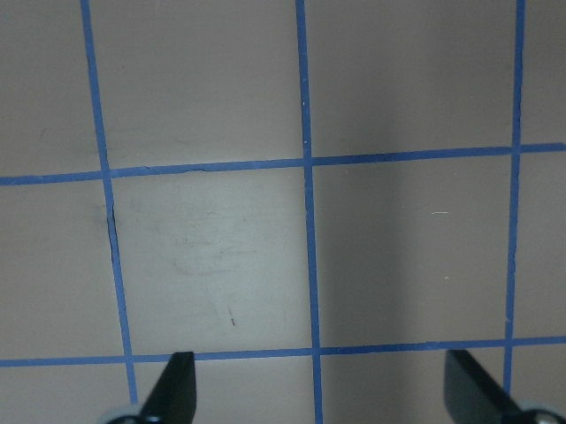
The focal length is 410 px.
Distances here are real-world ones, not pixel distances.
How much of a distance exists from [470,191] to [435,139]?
0.244ft

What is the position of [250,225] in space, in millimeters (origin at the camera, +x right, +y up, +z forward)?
(-44, -17, 493)

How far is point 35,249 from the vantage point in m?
0.50

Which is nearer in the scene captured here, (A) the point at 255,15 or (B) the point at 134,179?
(A) the point at 255,15

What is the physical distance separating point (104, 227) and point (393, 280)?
35.8cm

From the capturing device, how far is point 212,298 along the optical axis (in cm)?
50.9

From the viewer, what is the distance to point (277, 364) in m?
0.52

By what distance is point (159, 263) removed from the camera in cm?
50.4

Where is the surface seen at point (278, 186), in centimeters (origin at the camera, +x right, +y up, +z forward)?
(-1.0, 2.9, 48.5)

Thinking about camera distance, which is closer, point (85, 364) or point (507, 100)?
point (507, 100)

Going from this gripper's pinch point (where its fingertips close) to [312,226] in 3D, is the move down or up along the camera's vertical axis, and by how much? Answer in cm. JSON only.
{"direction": "up", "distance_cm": 4.0}

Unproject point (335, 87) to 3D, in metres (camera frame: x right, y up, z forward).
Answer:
(0.055, 0.141, 0.465)

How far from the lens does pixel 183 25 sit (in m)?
0.46

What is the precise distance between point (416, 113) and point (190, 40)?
0.881 feet

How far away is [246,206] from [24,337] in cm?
33.6

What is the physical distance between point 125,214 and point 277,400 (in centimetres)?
30.5

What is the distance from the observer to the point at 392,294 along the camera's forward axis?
0.50 metres

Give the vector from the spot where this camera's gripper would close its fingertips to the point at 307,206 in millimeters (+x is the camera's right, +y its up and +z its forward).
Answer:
(13, 65, 327)

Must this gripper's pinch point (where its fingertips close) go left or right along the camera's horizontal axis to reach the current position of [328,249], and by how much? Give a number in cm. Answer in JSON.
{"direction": "right", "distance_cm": 3.9}

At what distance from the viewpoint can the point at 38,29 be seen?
0.46 meters

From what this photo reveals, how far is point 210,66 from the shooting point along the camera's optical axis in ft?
1.52

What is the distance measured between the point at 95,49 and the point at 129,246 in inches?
9.08

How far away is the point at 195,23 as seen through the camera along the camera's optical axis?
0.46m

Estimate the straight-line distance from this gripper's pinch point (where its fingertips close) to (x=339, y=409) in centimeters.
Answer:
42.3

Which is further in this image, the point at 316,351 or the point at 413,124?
the point at 316,351
